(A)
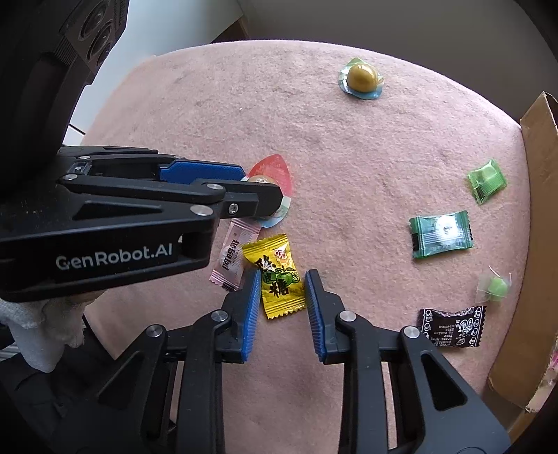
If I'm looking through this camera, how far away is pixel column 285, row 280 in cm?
Approx. 12.1 cm.
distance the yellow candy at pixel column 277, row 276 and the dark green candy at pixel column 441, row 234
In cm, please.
Approx. 10.6 cm.
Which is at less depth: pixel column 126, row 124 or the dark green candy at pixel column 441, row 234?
The dark green candy at pixel column 441, row 234.
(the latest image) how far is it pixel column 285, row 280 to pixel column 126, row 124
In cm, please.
Approx. 30.2 cm.
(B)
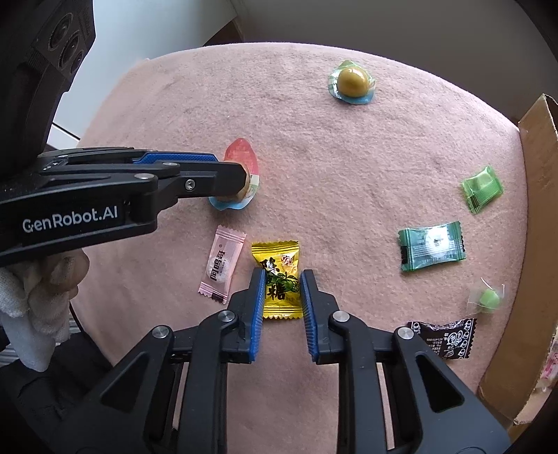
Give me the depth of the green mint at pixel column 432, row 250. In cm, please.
Approx. 10.5 cm.
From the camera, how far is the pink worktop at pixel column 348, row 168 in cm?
Approx. 13.5 cm.
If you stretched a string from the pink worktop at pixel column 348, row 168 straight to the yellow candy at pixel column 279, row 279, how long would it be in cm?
Approx. 8.4 cm.
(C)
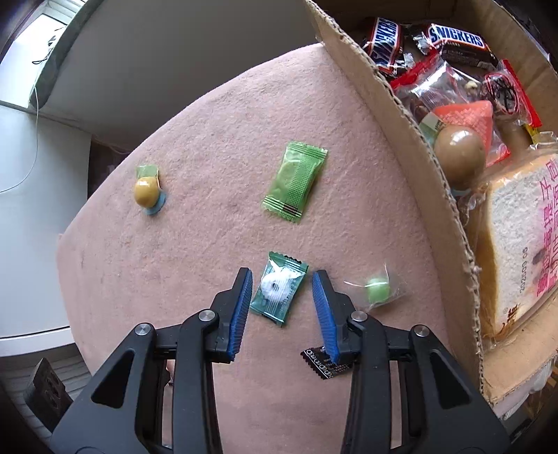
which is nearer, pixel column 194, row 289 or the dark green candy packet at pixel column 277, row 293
The dark green candy packet at pixel column 277, row 293.
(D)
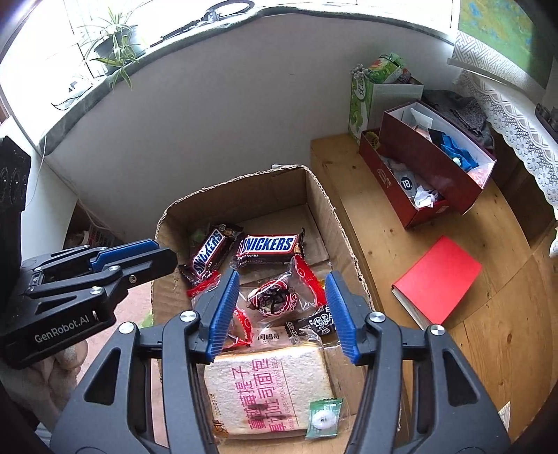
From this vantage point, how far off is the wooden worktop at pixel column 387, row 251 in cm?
Approx. 47.1 cm.
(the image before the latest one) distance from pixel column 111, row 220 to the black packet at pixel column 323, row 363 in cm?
Approx. 25.9 cm.
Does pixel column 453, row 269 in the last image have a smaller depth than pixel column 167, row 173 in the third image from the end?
Nope.
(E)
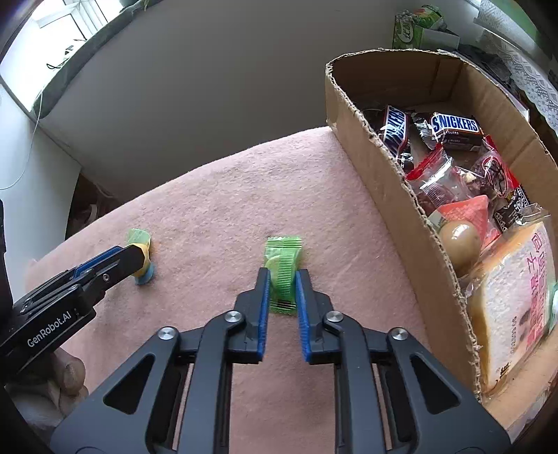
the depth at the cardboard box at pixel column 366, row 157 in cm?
Approx. 10.8 cm.
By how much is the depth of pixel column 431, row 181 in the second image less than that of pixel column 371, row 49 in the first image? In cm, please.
34.5 cm.
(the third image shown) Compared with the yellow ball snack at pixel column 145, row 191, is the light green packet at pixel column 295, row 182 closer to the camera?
Yep.
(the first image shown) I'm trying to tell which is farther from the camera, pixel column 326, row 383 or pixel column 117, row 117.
Pixel column 117, row 117.
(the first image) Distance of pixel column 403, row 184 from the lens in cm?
Approx. 12.4 cm.
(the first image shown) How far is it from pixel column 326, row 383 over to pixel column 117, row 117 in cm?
Approx. 42.9 cm.
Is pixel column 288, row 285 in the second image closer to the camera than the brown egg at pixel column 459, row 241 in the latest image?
Nope.
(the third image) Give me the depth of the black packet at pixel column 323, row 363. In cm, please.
Approx. 11.6 cm.
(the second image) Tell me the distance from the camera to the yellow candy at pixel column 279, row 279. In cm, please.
Approx. 12.3 cm.
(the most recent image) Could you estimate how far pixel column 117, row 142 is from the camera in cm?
Approx. 50.6 cm.
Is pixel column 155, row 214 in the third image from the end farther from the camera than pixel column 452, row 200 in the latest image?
Yep.
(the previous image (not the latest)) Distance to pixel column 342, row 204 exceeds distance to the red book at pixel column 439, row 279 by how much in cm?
Approx. 19.0 cm.
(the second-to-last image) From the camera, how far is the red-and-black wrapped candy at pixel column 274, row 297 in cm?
Approx. 18.0 cm.
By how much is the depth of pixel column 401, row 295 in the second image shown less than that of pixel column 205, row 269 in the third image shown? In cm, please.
4.0 cm.
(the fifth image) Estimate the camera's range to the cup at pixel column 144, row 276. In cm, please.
Approx. 14.5 cm.
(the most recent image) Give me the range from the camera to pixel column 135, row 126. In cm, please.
Approx. 49.2 cm.
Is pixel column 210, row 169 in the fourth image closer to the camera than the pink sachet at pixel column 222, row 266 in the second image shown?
Nope.
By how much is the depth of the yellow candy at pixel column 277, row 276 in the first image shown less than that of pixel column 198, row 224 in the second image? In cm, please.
3.2 cm.
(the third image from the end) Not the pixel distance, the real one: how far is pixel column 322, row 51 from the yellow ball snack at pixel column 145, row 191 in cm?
Approx. 18.5 cm.
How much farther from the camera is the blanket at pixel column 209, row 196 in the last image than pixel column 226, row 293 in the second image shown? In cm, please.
3.1 cm.
